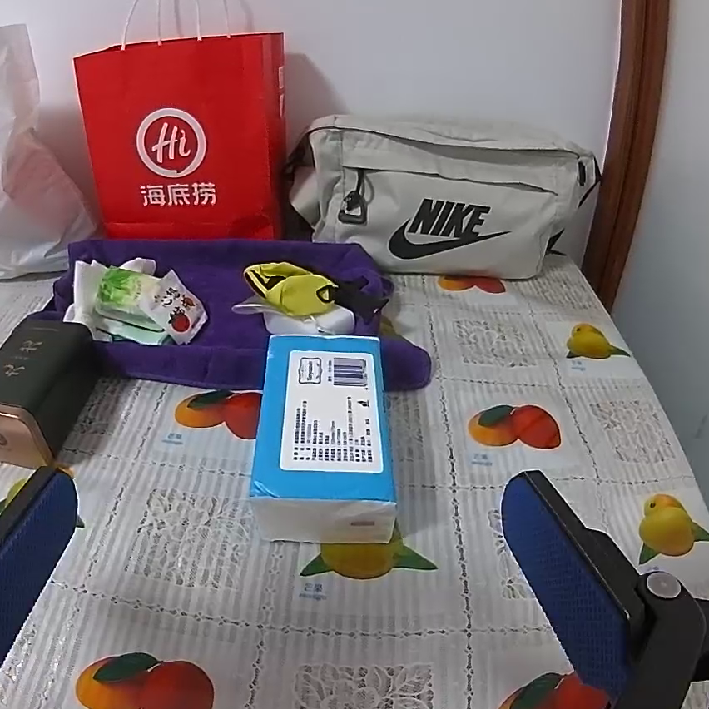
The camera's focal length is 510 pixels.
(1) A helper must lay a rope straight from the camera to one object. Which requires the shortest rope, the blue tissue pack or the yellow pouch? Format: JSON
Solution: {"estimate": "the blue tissue pack"}
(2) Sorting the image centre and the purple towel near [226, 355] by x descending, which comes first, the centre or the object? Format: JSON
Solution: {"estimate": "the centre"}
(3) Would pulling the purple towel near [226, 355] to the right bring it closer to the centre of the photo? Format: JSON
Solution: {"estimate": "yes"}
